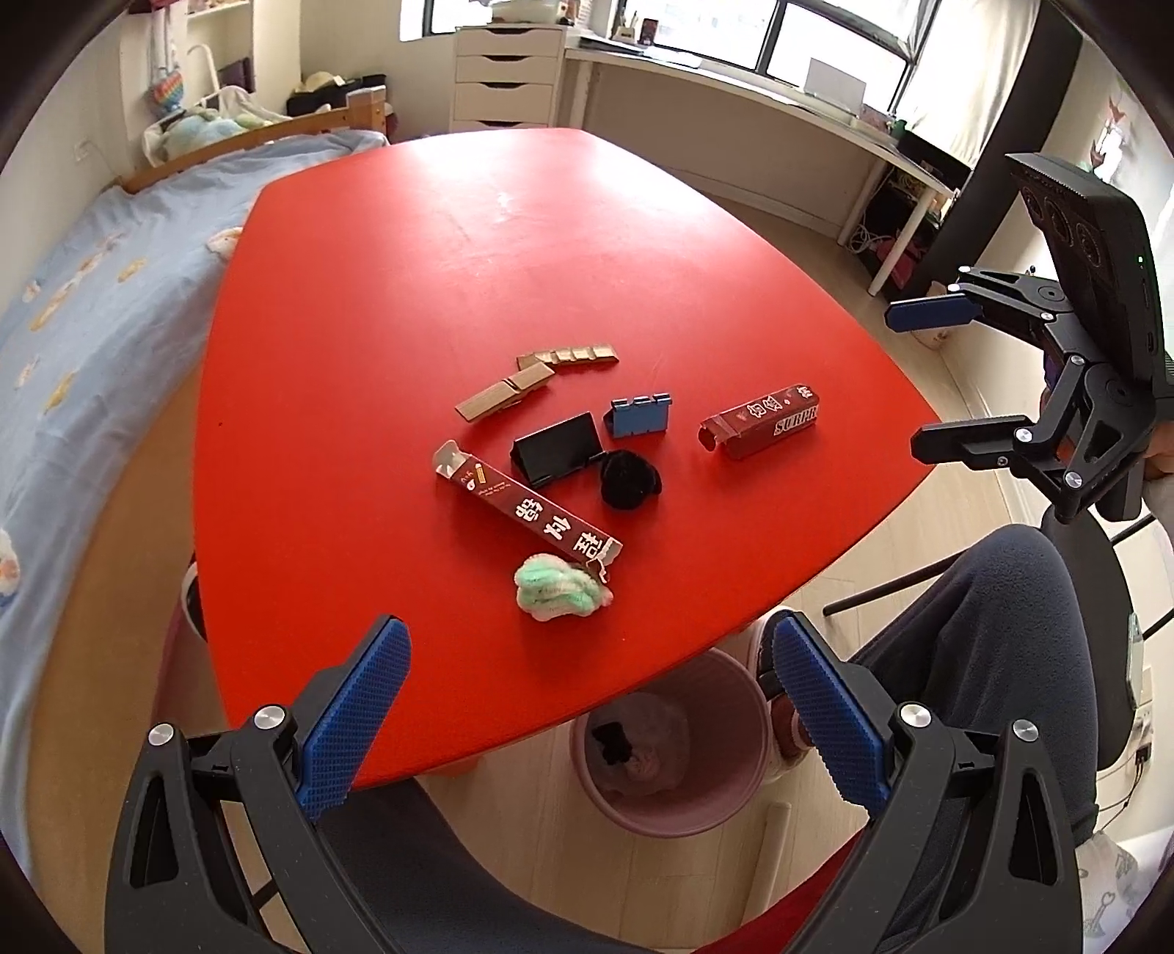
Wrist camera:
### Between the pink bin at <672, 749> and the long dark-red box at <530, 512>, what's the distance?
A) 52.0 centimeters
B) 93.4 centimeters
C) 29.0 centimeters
A)

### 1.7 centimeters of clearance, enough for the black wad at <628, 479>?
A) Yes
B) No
B)

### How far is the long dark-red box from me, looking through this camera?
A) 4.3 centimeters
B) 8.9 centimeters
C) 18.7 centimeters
C)

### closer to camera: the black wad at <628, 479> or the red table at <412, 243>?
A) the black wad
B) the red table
A)

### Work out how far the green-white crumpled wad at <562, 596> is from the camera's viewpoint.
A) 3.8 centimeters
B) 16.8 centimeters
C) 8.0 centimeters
B)

